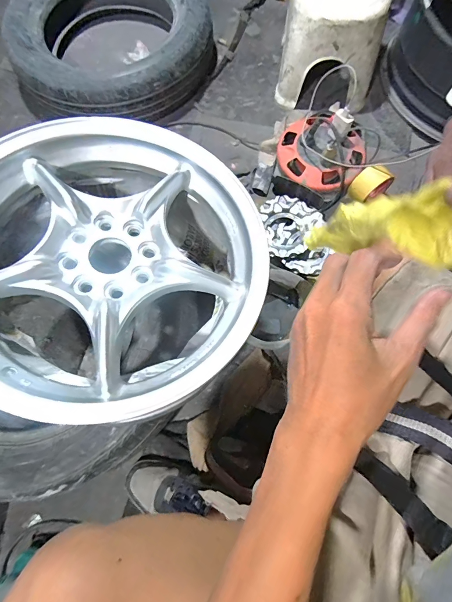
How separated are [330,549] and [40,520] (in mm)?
594

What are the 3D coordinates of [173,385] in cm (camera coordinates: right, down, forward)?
(-6.0, 9.8, 39.2)

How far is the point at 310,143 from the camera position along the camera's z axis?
0.744 meters

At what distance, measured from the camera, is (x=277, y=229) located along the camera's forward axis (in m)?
0.773

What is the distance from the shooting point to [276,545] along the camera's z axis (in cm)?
19.4

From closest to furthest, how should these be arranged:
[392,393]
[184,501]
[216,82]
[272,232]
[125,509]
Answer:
[392,393] < [184,501] < [125,509] < [272,232] < [216,82]

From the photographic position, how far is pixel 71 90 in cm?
78.1

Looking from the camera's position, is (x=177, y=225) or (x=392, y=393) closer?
(x=392, y=393)

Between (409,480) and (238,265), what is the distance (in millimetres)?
317

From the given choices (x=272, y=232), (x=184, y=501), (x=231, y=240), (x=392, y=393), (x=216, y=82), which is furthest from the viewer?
(x=216, y=82)

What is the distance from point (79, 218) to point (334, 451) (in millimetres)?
407

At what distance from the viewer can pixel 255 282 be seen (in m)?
0.453

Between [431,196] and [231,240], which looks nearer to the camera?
[431,196]

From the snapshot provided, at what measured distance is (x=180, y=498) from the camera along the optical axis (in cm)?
58.0

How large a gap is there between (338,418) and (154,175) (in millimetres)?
457

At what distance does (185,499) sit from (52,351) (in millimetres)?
398

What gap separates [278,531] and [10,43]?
1107mm

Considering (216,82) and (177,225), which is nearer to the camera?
(177,225)

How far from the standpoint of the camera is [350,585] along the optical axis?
0.268m

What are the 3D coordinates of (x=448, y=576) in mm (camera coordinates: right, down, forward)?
(138, 171, 207)

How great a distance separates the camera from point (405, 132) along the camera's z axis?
2.867ft

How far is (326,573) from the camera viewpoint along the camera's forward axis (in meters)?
0.282

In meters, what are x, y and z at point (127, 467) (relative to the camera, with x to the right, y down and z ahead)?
(-0.185, 0.315, 0.642)
